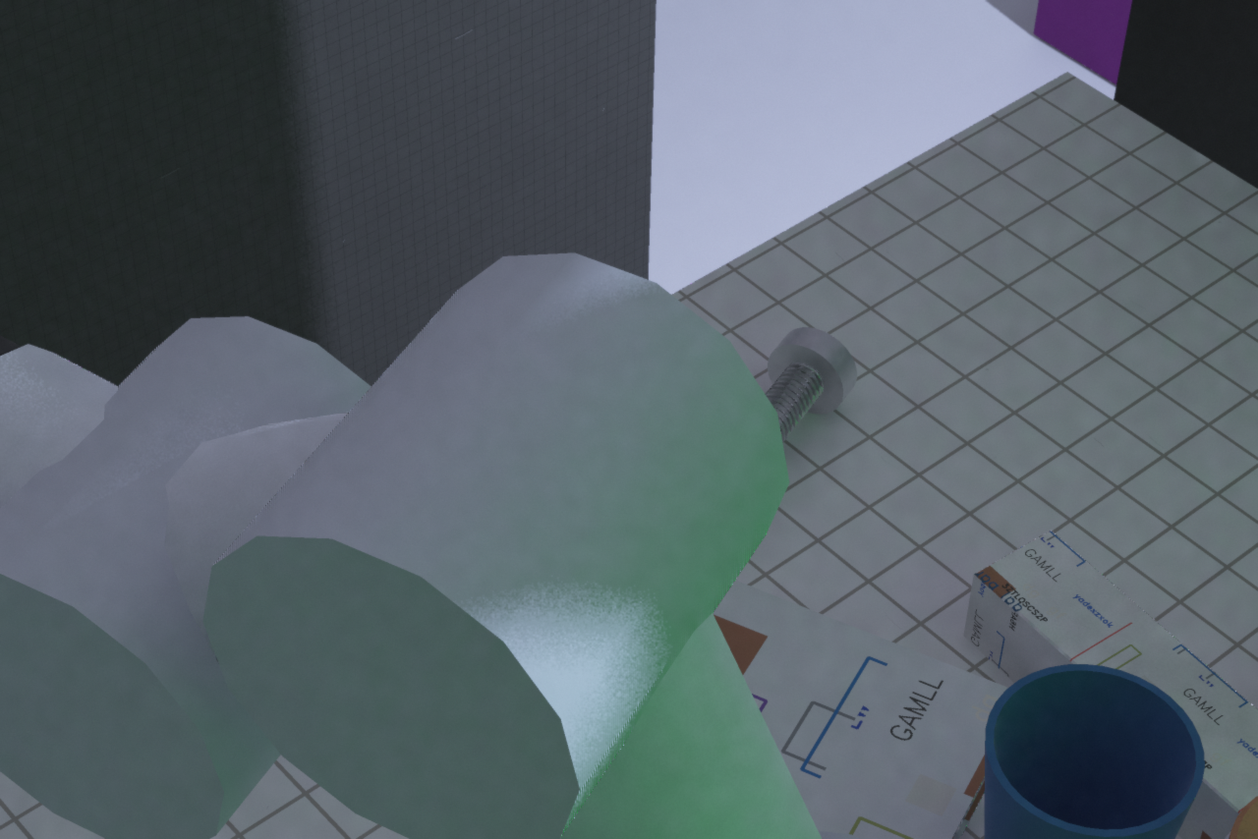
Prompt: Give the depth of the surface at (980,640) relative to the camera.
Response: 40 in

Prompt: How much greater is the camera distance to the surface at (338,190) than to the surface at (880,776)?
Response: 21 in

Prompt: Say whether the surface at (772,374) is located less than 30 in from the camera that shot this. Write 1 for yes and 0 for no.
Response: 0

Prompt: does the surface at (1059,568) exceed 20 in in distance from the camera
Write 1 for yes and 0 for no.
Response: 1

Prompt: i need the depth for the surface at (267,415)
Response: 27 in

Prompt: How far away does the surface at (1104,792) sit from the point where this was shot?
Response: 36 in

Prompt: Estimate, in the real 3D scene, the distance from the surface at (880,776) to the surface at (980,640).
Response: 4 in

